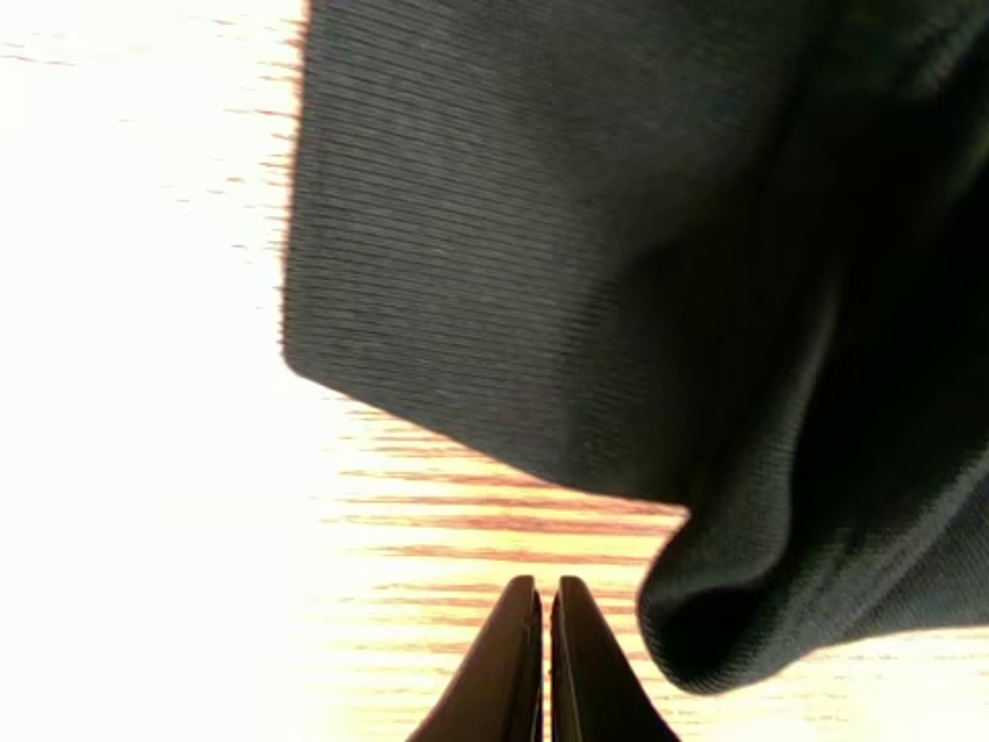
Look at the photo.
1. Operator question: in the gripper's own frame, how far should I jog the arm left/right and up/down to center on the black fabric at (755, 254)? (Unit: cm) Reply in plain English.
The alignment correction needed for the black fabric at (755, 254) in gripper coordinates is 2.9cm right and 4.6cm up.
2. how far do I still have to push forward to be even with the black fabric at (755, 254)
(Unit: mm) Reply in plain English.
The remaining forward travel before the fingers are even with the black fabric at (755, 254) is 19mm.
